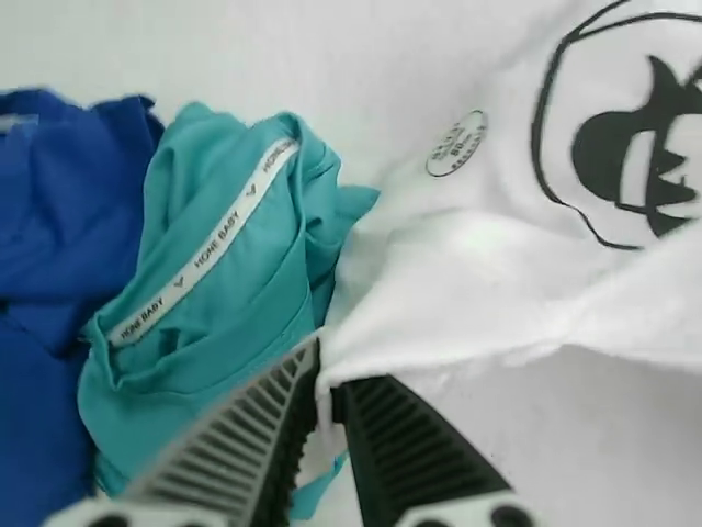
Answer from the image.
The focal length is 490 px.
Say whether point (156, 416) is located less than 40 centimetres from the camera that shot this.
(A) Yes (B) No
A
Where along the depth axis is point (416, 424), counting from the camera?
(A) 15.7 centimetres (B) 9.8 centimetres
B
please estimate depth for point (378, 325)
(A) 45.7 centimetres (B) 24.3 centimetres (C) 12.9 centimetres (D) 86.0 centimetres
C
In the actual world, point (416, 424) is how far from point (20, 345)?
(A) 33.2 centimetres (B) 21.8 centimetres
B
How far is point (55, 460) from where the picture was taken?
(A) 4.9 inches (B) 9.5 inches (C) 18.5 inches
B
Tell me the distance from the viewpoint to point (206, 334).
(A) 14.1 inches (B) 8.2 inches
B
